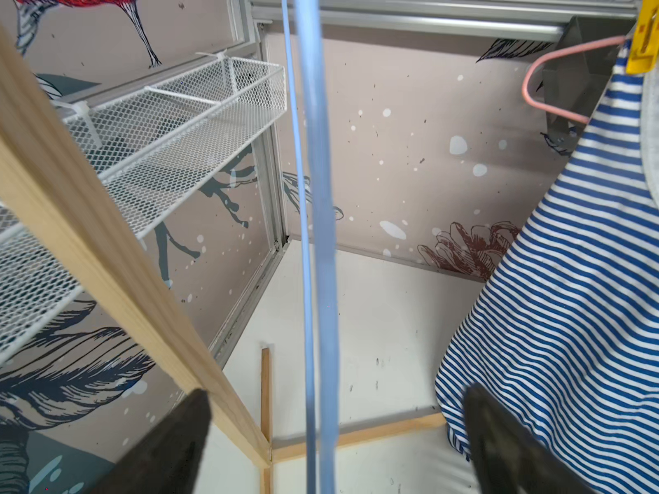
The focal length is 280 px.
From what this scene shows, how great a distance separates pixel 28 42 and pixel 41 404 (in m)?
0.290

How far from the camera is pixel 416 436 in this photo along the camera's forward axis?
15.19 inches

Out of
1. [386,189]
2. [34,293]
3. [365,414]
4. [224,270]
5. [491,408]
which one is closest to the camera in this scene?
[491,408]

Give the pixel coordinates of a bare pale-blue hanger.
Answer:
[319, 215]

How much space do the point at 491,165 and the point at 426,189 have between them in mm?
115

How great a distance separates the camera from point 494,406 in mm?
81

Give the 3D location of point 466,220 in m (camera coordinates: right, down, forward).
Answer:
(0.274, -0.051, 0.554)

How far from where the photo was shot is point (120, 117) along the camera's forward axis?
0.794 ft

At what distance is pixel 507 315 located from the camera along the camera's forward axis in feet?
1.008

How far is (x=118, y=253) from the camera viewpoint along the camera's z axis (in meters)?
0.103

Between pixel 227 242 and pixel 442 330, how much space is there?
1.370ft

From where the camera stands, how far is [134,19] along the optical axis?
272 mm

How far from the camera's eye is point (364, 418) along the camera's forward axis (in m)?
0.400

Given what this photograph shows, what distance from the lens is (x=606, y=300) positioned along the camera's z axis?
235mm

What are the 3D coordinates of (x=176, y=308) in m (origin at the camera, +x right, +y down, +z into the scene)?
(-0.076, 0.029, 0.139)

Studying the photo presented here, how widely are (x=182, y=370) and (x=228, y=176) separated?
1.249 feet

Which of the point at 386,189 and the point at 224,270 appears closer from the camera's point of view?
the point at 224,270

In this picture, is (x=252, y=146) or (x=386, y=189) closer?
(x=252, y=146)
